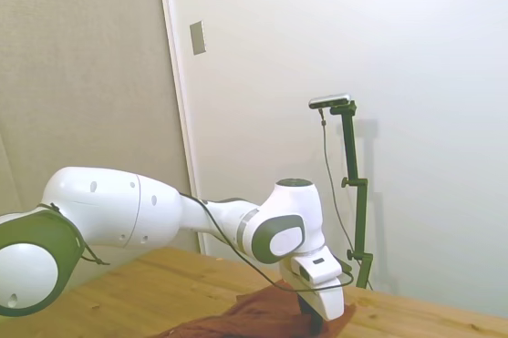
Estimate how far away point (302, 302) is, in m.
0.774
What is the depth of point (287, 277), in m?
0.795
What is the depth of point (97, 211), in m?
0.447
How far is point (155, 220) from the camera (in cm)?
48.3
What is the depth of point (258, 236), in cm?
60.0
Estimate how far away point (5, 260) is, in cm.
35.4
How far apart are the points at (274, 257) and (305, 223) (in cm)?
9.2
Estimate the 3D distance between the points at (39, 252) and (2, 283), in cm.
4.4
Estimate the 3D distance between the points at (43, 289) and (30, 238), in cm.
5.5
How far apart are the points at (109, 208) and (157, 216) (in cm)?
6.4
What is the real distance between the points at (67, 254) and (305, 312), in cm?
55.3
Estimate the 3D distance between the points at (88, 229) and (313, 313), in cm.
49.6
